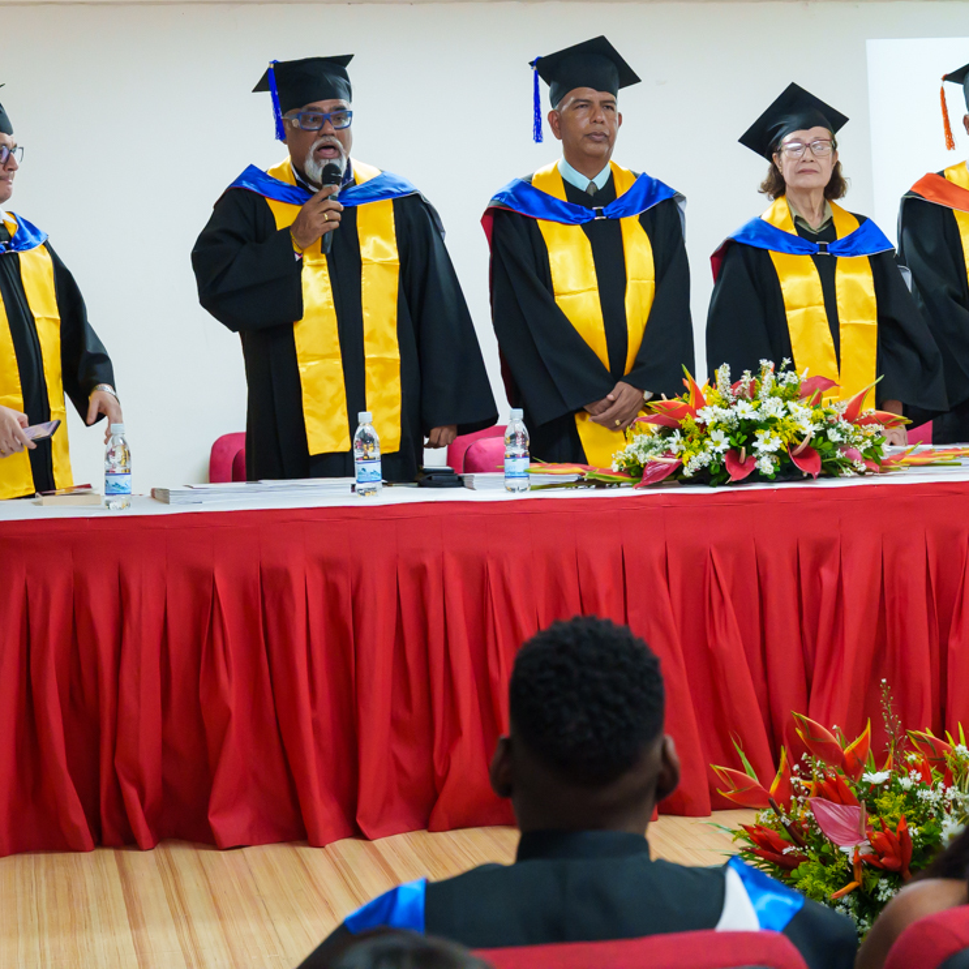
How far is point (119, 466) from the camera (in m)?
4.285
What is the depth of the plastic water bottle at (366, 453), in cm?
430.5
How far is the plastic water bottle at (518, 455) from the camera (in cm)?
442.2
